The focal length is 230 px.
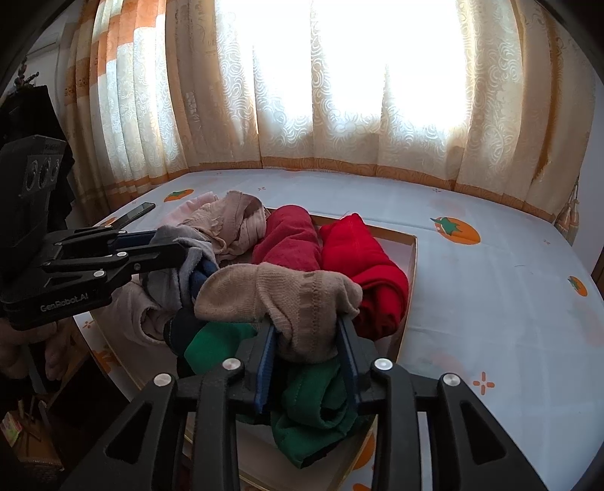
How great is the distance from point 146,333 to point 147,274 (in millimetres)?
45

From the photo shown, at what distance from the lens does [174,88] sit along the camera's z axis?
498 millimetres

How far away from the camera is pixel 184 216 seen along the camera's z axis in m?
0.265

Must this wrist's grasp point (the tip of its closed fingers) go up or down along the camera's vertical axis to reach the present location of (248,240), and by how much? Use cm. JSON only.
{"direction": "up", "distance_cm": 5.6}

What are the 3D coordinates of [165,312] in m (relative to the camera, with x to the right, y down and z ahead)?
(-0.098, 0.038, 0.144)

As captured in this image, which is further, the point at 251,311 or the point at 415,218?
the point at 415,218

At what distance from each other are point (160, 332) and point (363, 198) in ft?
1.117

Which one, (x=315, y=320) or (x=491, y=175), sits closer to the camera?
(x=315, y=320)

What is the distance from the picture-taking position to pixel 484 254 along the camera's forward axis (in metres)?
0.236

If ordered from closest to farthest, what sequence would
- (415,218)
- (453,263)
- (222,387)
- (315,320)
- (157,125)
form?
1. (222,387)
2. (315,320)
3. (453,263)
4. (415,218)
5. (157,125)

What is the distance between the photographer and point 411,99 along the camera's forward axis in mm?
347

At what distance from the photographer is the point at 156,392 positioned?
0.054m

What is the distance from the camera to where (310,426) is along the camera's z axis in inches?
3.55

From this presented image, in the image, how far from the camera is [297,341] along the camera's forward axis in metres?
0.098

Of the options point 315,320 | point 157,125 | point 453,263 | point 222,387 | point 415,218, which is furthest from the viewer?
point 157,125

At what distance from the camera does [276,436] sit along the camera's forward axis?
0.089m

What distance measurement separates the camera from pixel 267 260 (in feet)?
0.590

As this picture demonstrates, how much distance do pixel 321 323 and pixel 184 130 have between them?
0.789 metres

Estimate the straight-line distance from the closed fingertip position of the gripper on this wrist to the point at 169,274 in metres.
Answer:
0.100

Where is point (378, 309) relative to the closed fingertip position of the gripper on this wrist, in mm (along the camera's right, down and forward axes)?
(45, -6, 5)

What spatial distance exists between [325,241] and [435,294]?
0.120m

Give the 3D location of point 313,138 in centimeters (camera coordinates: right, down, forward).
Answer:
(2.5, -26.6, 46.1)

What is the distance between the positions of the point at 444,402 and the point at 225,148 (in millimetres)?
701

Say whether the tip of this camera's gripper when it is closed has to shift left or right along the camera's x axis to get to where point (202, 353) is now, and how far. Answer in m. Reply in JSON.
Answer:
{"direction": "left", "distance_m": 0.055}

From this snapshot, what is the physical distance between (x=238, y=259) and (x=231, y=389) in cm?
18.6

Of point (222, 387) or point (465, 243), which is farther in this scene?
point (465, 243)

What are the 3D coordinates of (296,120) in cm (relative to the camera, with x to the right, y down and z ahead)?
(-1.3, -30.0, 44.1)
